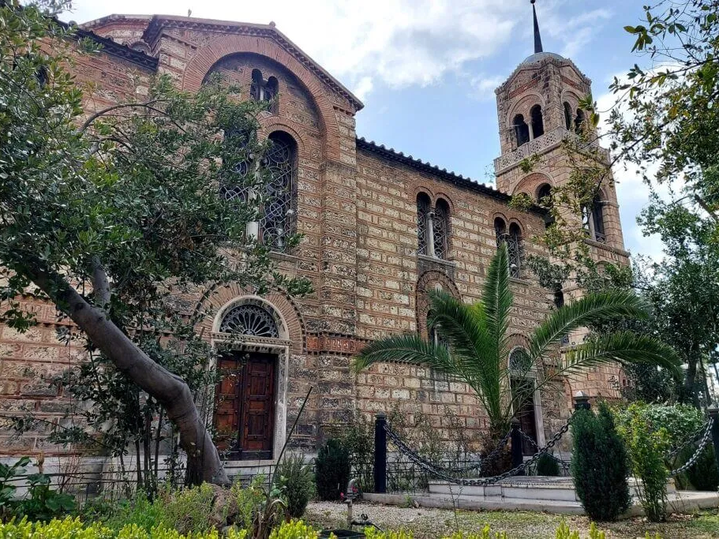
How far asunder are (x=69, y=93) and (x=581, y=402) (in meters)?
7.00

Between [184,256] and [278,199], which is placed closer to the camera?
[184,256]

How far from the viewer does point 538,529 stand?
224 inches

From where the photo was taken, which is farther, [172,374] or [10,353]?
[10,353]

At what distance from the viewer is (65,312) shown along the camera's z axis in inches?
209

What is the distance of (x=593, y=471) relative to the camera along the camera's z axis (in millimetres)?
6081

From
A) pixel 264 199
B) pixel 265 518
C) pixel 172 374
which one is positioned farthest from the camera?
pixel 264 199

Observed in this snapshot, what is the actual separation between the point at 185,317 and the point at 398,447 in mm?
4117

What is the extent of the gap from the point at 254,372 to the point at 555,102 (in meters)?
15.0

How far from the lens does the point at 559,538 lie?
240 cm

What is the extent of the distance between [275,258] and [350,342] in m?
2.22

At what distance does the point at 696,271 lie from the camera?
1260 cm

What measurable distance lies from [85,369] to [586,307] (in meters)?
8.86

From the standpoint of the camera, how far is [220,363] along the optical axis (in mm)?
9403

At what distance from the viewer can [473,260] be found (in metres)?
14.1

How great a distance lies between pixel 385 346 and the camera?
10.6 m

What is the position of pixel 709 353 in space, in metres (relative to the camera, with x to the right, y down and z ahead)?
(8.61, 2.07, 13.19)

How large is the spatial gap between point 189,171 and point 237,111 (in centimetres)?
142

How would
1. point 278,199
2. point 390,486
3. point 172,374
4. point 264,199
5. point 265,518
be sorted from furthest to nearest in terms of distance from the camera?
point 278,199
point 390,486
point 264,199
point 172,374
point 265,518

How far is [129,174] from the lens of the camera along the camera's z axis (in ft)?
20.7

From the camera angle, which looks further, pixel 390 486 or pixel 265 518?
pixel 390 486

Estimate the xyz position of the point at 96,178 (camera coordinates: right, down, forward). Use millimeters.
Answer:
(-2433, -841, 5020)

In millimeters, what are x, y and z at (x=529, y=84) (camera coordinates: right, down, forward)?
(6439, -7009, 20432)
